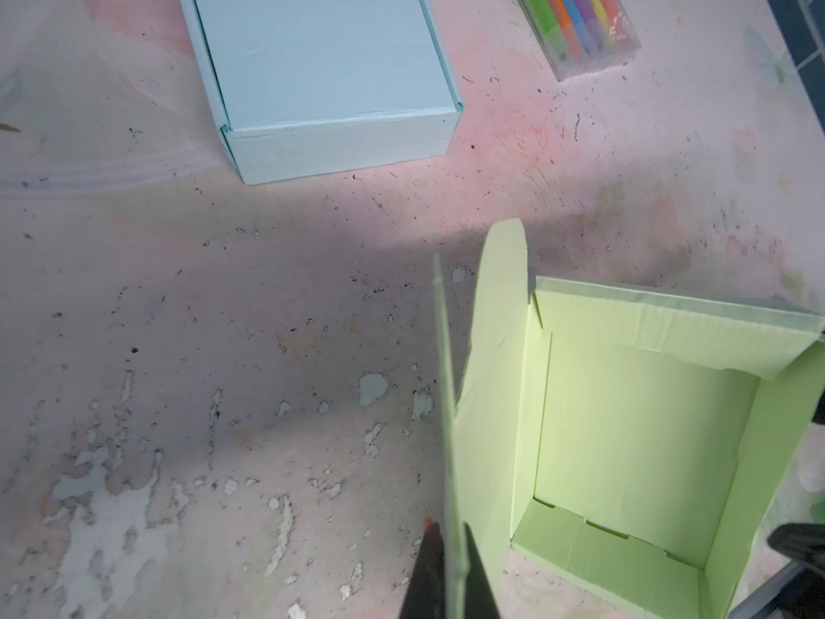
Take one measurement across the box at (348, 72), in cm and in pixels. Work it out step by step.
Actual span ≈ 15.3 cm
Edge pixels: (207, 93), (446, 58)
Span in the image = √((446 - 207)² + (93 - 58)²) = 242 px
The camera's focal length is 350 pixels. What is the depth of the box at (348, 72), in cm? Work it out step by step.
Depth = focal length · actual span / span in the image = 350 · 15.3 / 242 = 22.1 cm
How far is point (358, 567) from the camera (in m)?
0.213
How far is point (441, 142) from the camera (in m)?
0.265
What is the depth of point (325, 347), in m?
0.230
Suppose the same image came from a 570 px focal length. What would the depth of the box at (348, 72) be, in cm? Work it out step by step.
Depth = focal length · actual span / span in the image = 570 · 15.3 / 242 = 36.0 cm
